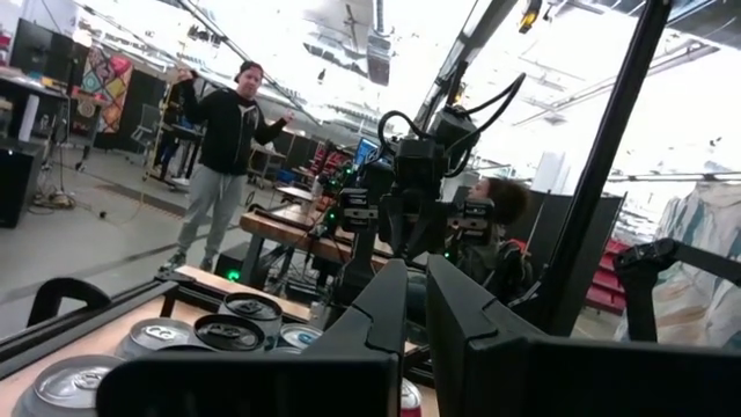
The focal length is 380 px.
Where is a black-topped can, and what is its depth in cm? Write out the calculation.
Location: (229, 334)
Edge pixels: (194, 330), (265, 336)
Apparent size = sqrt((265 - 194)**2 + (336 - 330)**2) = 71 px
Physical size ~ 5.2 cm
Depth = focal length * physical size / apparent size = 380 * 5.2 / 71 = 27.8 cm
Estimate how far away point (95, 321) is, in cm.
57.4
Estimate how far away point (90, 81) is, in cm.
520.2
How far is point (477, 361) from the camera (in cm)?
6.1
